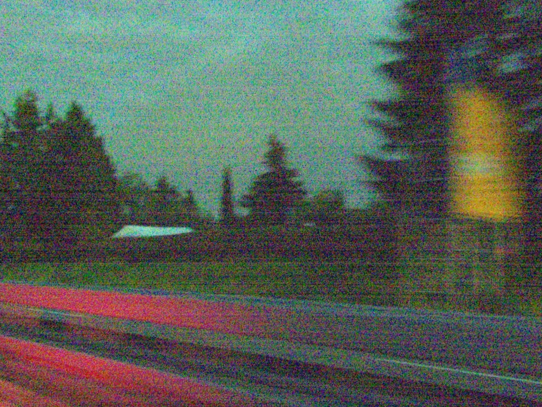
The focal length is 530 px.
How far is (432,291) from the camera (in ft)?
52.8

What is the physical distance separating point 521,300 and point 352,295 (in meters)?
4.99

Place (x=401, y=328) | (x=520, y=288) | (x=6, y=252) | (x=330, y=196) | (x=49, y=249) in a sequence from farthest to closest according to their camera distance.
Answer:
(x=6, y=252) → (x=49, y=249) → (x=330, y=196) → (x=520, y=288) → (x=401, y=328)

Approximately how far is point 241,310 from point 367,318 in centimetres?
491

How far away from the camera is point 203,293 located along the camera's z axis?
2034 centimetres

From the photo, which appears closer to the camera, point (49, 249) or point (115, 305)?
point (115, 305)

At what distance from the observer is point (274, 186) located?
42889 mm

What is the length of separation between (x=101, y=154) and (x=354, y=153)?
23.5 m

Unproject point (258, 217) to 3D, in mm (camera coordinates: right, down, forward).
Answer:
(-1076, 1071, 41598)

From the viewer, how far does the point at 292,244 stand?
26.9 metres

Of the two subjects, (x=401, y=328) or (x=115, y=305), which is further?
(x=115, y=305)

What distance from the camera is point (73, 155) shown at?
38.9m

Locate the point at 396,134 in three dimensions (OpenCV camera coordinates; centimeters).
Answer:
(564, -299, 2440)

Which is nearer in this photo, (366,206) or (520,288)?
(520,288)

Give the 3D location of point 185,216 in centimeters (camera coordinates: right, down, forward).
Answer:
(-825, 121, 5059)

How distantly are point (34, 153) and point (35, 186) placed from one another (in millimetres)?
9373

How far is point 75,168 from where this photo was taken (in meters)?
37.7

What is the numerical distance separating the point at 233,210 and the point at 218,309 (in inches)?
1059

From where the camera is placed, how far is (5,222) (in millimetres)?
44680

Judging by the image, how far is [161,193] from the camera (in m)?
62.9

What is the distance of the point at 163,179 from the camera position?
63.0 meters

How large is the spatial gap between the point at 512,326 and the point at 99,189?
105ft

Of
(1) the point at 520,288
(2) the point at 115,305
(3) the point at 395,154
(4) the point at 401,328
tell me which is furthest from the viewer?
(3) the point at 395,154
